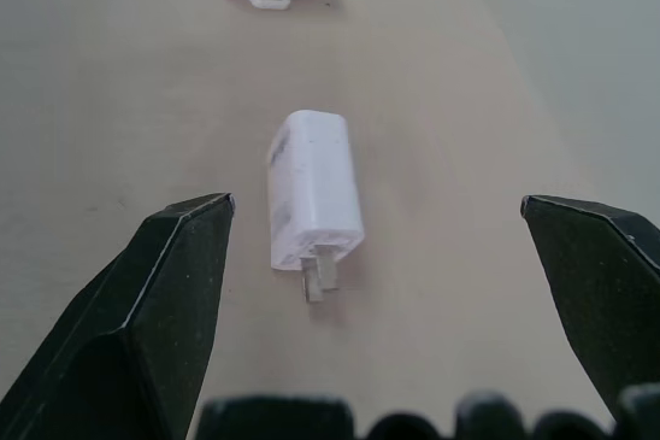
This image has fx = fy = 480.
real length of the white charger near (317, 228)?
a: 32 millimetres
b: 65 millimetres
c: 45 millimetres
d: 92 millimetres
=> b
